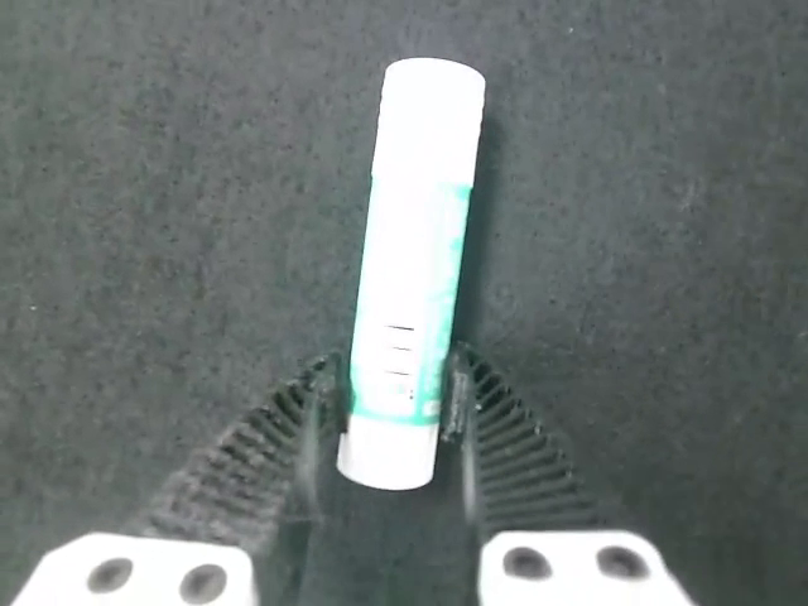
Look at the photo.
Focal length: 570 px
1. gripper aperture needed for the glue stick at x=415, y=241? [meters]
Looks like 0.023 m.
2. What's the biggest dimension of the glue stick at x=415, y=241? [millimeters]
About 99 mm, I think.
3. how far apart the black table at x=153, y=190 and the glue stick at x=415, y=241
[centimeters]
roughly 8.3 cm
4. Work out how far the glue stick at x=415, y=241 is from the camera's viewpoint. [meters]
Looks like 0.134 m.
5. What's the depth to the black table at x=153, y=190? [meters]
Maybe 0.166 m.
